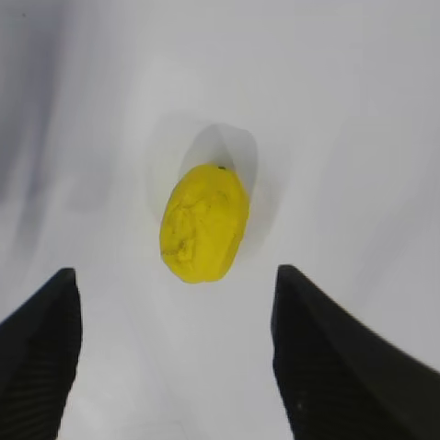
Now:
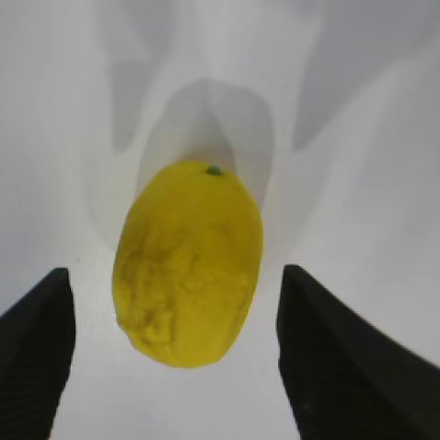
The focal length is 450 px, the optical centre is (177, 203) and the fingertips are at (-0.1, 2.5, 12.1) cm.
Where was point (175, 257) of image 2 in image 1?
[198, 205]
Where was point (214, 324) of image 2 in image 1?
[217, 250]
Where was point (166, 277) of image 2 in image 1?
[192, 217]
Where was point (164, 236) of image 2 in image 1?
[193, 194]
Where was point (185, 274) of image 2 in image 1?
[203, 215]
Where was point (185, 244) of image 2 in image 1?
[204, 199]
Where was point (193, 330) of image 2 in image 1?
[205, 251]
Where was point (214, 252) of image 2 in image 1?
[219, 205]
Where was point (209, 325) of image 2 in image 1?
[214, 250]
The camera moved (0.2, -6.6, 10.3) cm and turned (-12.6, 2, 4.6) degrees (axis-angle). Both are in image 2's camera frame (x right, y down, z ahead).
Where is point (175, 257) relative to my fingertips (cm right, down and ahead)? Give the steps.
Match in image 1: (198, 205)
Lens distortion: small
With the camera's turn undone = (198, 205) rotated by (12.6, -2, -4.6) degrees = (179, 104)
Parallax in y = 104 - 257 = -153 px
Pixels from centre = 104 - 203 = -99 px
Depth = (focal length * move down - pixels from centre * move ahead) / parallax = (450 * (-6.6) - (-99) * 10.3) / (-153) = (-2970 - (-1019.7)) / (-153) = -1950.3 / (-153) = 12.7 cm
Right of the camera = (x - centre x) * depth / focal length = (175 - 177) * 12.7 / 450 = -0.1 cm
Down from the camera = (y - centre y) * depth / focal length = (257 - 203) * 12.7 / 450 = 1.5 cm
Offset = (right, down, depth) - fingertips = (-0.1, 1.5, 12.7) - (-0.1, 2.5, 12.1) = (0.0, -1.0, 0.6) cm
Between the fingers? maybe
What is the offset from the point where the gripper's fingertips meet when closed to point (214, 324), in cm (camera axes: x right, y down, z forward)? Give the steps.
Match in image 1: (217, 250)
Lens distortion: small
With the camera's turn undone = (217, 250) rotated by (12.6, -2, -4.6) degrees = (201, 148)
Parallax in y = 148 - 324 = -176 px
Pixels from centre = 148 - 203 = -55 px
Depth = (focal length * move down - pixels from centre * move ahead) / parallax = (450 * (-6.6) - (-55) * 10.3) / (-176) = (-2970 - (-566.5)) / (-176) = -2403.5 / (-176) = 13.7 cm
Right of the camera = (x - centre x) * depth / focal length = (214 - 177) * 13.7 / 450 = 1.1 cm
Down from the camera = (y - centre y) * depth / focal length = (324 - 203) * 13.7 / 450 = 3.7 cm
Offset = (right, down, depth) - fingertips = (1.1, 3.7, 13.7) - (-0.1, 2.5, 12.1) = (1.2, 1.2, 1.6) cm
Between the fingers? maybe
